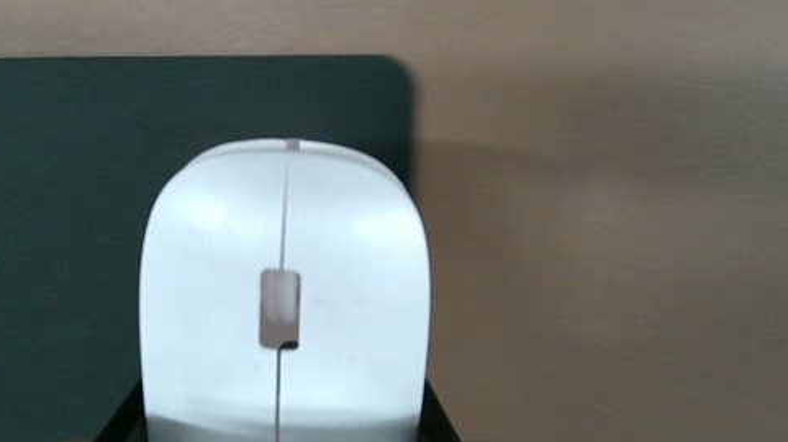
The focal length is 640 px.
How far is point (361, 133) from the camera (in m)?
0.185
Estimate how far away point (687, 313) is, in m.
0.181
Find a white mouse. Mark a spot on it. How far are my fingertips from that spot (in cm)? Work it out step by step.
Where the fingertips would meet: pixel (284, 428), depth ≈ 16.4 cm
White mouse: pixel (284, 256), depth ≈ 11.9 cm
Forward = object depth − fingertip depth = 11.9 − 16.4 = -4.5 cm
Right of the fingertips ≈ 0.3 cm
Down from the fingertips ≈ -5.0 cm
Distance = √(forward² + right² + down²) = √((-4.5)² + 0.3² + (-5.0)²) = 6.7 cm
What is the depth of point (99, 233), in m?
0.205
